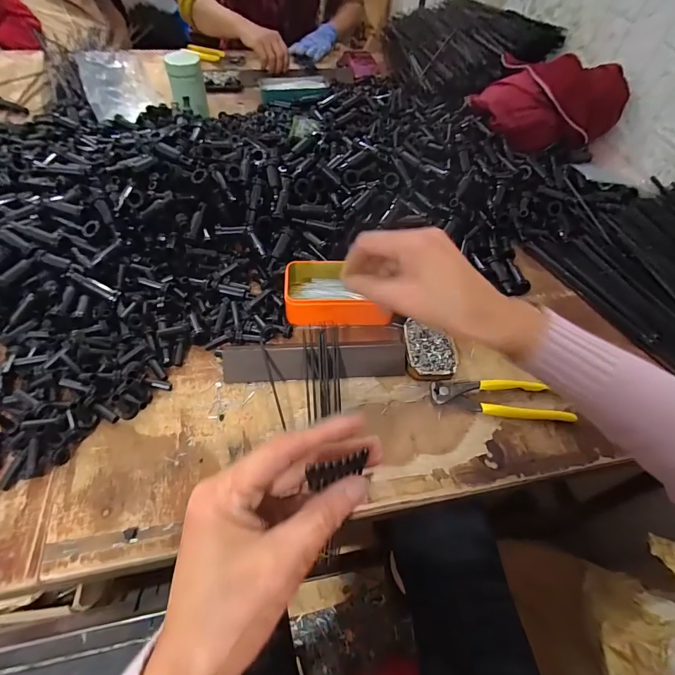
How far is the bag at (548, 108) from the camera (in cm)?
71.0
